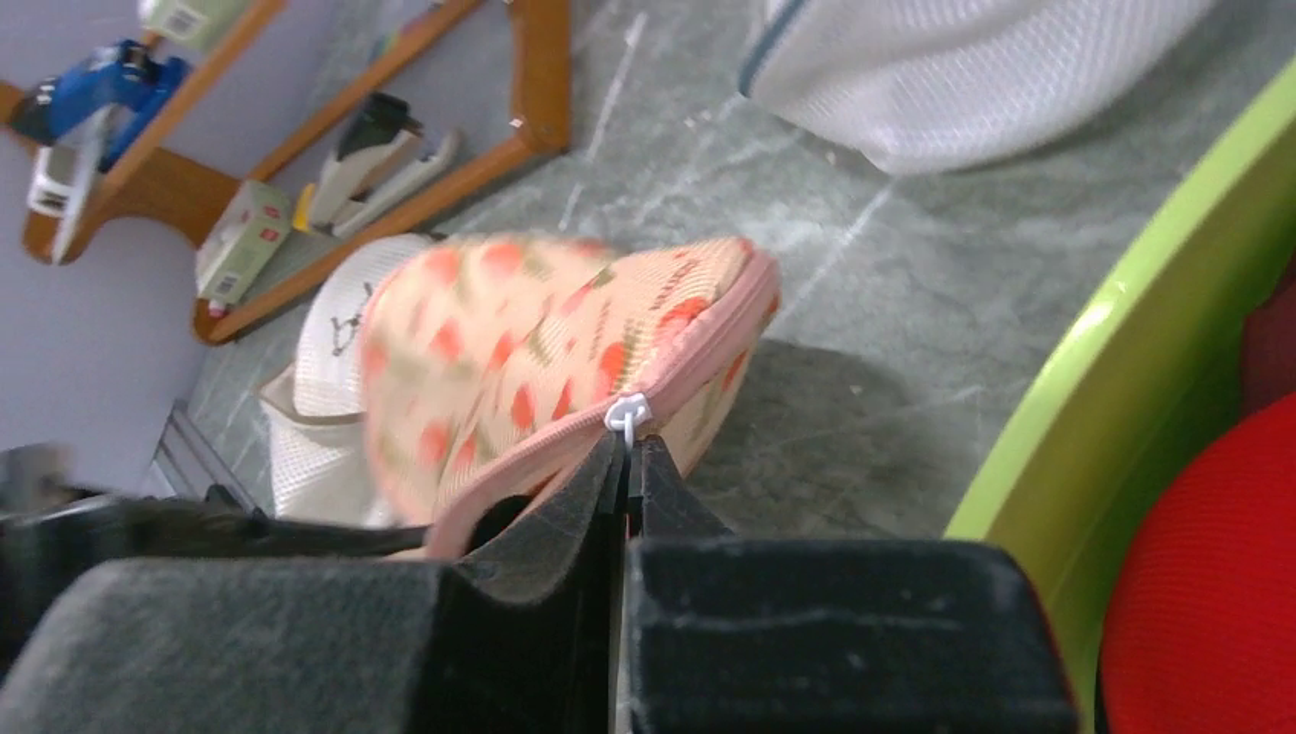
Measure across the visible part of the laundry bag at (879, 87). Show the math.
Real size ≈ 13.8 cm
Endpoints: (740, 87), (1130, 87)
Size in pixels = 1130 − 740 = 390 px
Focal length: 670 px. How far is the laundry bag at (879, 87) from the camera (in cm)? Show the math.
Depth = focal length × real size / size in pixels = 670 × 13.8 / 390 = 23.7 cm
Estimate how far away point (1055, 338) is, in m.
0.227
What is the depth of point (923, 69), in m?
0.226
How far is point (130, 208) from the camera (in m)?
0.639
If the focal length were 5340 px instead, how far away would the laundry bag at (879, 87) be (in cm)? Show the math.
Depth = focal length × real size / size in pixels = 5340 × 13.8 / 390 = 189.0 cm
